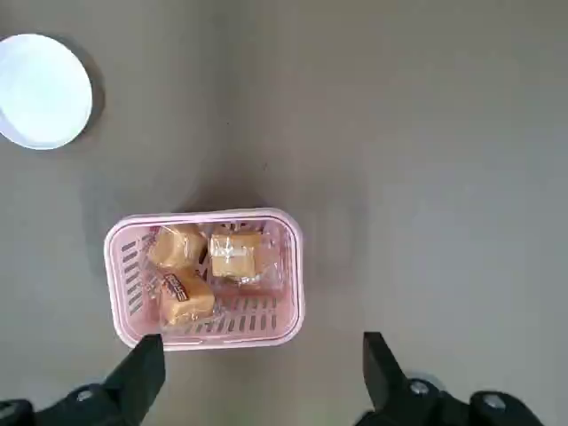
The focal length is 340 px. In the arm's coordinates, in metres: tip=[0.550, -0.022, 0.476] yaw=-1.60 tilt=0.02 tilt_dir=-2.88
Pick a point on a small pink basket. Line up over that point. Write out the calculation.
Small pink basket: at (253, 319)
Spot straight below the gripper: (278, 221)
Gap right in the image ≈ -0.043 m
Gap up in the image ≈ -0.173 m
Image right, in the arm's axes = (cos(yaw), sin(yaw)) = (cos(-1.60), sin(-1.60)) = (-0.029, -1.000)
Image up, in the arm's axes = (-sin(yaw), cos(yaw)) = (1.000, -0.029)
Move = gap right × image right + gap up × image up = -0.043 × (-0.029, -1.000) + (-0.173) × (1.000, -0.029) = (-0.172, 0.048) m
New position = tip + move = (0.550, -0.022) + (-0.172, 0.048) = (0.378, 0.026) m
Length of the move = √((-0.172)² + 0.048²) = 0.179 m
Lined up to begin with (within 0.02 m)? 0.179 ≥ 0.02, so no
